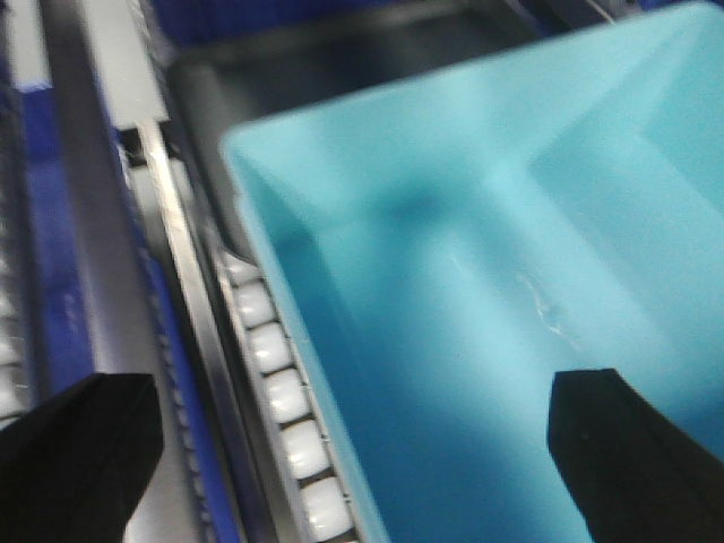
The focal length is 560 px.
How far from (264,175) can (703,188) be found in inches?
12.20

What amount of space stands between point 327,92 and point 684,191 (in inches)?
11.39

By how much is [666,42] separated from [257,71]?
0.330 m

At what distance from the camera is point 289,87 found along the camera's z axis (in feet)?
1.650

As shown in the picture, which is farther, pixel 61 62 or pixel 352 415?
pixel 61 62

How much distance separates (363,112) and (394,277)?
0.362ft

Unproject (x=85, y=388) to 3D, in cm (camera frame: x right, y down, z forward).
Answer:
(-4.6, 2.5, 9.8)

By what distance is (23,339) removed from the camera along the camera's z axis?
366mm

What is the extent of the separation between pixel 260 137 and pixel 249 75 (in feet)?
0.831

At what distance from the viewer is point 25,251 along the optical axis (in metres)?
0.393

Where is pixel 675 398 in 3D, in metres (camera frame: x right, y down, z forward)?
(0.191, 0.088, 0.330)

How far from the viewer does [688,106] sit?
1.260ft

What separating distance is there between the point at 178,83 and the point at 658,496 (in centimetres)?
50.7

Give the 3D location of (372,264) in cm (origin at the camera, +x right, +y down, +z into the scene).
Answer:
(1.6, 1.1, 36.8)

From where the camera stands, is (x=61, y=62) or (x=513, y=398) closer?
(x=513, y=398)

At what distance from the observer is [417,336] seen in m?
0.334

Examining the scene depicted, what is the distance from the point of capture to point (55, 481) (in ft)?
0.264

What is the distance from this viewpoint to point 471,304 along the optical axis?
344 mm

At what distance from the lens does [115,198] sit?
38.3 centimetres

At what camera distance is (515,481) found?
304mm
